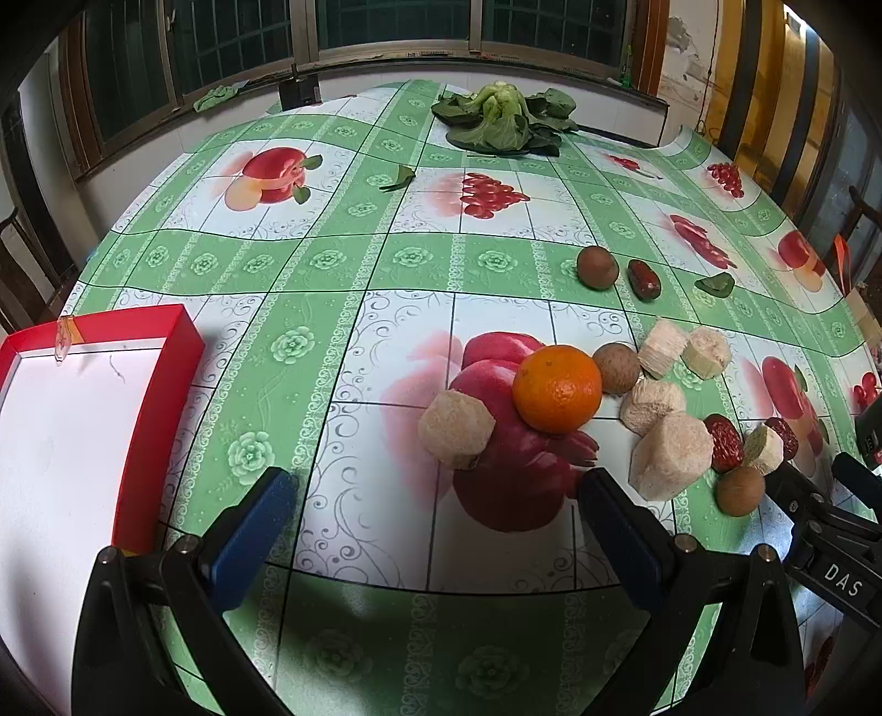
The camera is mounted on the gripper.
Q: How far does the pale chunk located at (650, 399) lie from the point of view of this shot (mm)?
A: 113 millimeters or so.
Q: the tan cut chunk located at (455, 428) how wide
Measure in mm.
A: Roughly 24 millimeters.
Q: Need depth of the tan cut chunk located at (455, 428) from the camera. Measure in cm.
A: Close to 11.1 centimeters.
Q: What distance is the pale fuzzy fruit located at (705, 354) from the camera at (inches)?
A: Roughly 5.2 inches from the viewpoint.
